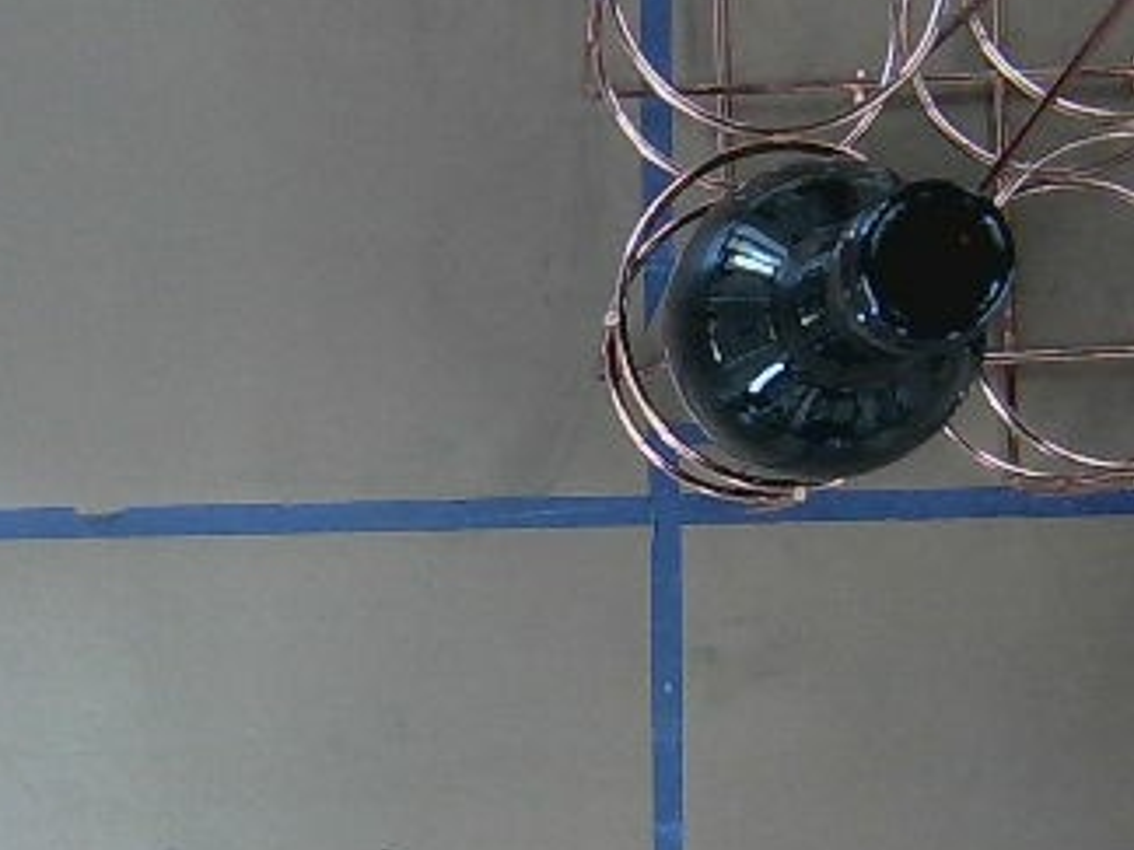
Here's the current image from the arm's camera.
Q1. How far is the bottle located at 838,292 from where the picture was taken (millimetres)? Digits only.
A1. 277

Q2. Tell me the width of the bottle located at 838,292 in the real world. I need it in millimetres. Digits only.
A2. 70

